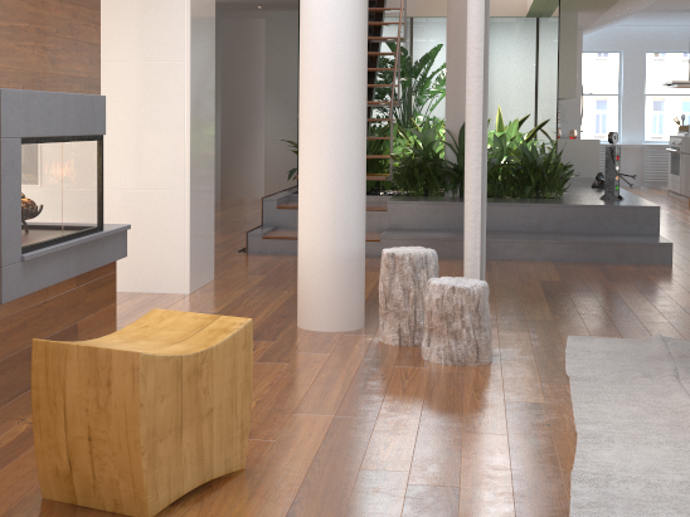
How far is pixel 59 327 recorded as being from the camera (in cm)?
440

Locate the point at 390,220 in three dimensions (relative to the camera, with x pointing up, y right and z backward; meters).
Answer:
(0.30, 0.36, -8.82)

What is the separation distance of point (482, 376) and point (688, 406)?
0.83 m

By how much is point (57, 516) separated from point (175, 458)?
322 mm

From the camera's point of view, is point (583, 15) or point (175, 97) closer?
point (175, 97)

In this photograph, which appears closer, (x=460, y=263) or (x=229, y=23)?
(x=460, y=263)

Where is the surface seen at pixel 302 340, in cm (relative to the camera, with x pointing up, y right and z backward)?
(-37, -19, -511)

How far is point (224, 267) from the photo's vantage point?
24.8 feet

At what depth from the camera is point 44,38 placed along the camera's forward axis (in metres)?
4.12

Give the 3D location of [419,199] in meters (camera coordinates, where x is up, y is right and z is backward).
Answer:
(0.48, 0.60, -9.01)

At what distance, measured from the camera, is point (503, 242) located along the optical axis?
8.14 meters

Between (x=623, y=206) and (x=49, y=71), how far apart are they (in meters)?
5.49

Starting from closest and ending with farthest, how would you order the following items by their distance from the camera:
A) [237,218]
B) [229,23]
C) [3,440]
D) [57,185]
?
[3,440] < [57,185] < [237,218] < [229,23]

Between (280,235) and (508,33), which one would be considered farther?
(508,33)

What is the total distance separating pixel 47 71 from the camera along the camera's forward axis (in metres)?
4.16

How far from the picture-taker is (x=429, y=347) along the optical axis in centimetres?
470

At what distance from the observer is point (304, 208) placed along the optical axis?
5.31 meters

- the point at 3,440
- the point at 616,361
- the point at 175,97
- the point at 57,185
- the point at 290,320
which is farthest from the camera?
the point at 175,97

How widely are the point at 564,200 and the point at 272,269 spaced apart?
2.81m

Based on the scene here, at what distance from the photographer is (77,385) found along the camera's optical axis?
283cm

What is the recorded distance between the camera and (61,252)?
4335 millimetres

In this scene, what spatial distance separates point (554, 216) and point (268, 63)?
602 cm

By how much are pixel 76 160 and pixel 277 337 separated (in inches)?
50.2
